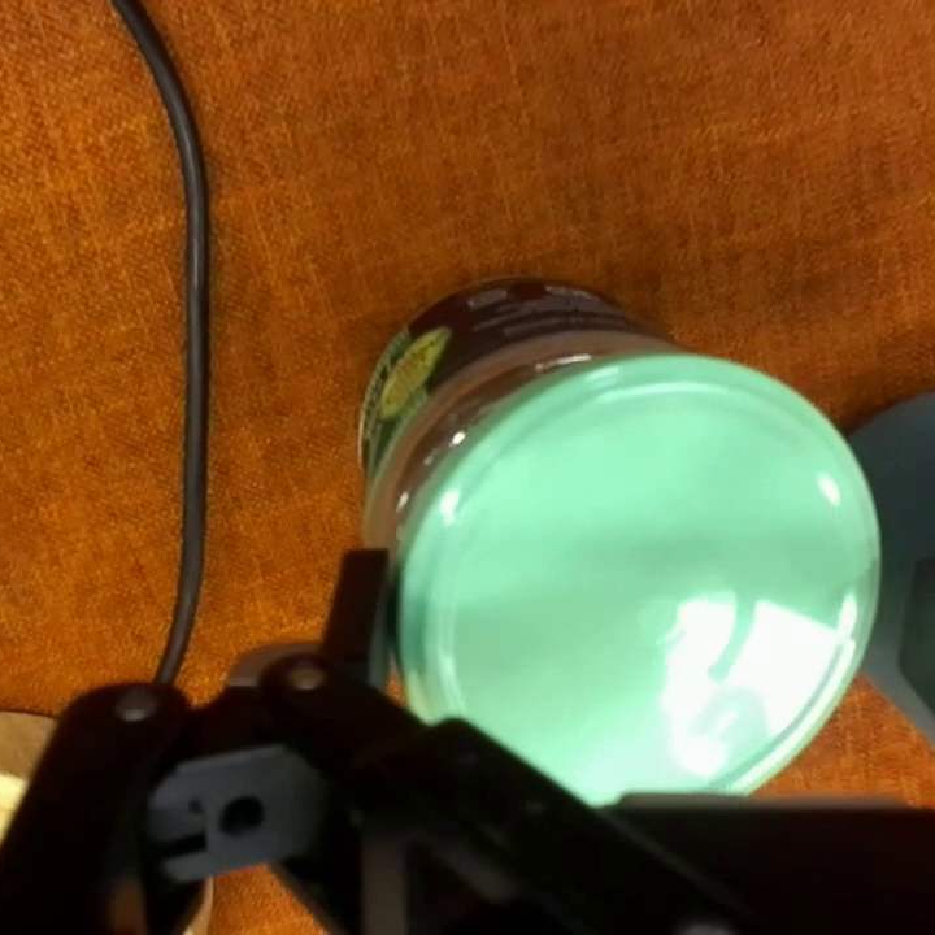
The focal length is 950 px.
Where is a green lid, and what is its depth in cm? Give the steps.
Position in the image: (638, 582)
Endpoints: (441, 469), (851, 676)
Apparent span = √((851 − 441)² + (676 − 469)²) = 459 px
Physical span ≈ 7.6 cm
Distance from the camera = focal length × physical span / apparent span = 950 × 7.6 / 459 = 15.7 cm
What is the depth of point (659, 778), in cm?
15.6
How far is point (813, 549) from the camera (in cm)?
15.2
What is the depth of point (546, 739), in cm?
15.2
